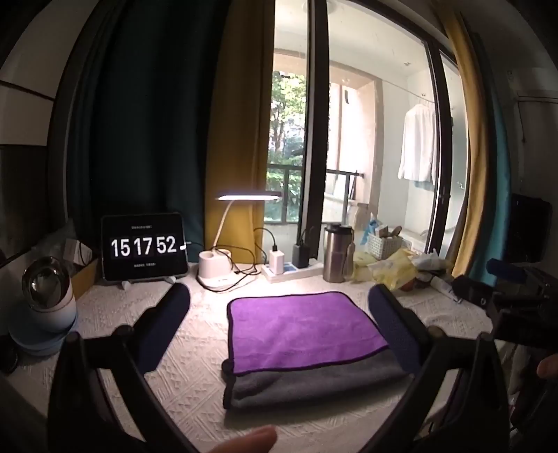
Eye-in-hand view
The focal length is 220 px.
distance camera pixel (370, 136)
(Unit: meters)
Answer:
The depth of pixel (370, 136) is 2.159 meters.
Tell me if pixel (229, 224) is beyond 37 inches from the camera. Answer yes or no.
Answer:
no
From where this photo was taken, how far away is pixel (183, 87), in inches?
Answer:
The z-distance from the camera to pixel (183, 87) is 17.3 inches.
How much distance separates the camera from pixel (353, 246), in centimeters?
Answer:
From the lens, pixel (353, 246) is about 55.8 centimeters away.
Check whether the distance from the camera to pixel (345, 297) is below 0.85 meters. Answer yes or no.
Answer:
yes
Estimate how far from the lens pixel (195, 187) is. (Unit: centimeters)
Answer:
The camera is separated from pixel (195, 187) by 55.8 centimeters.
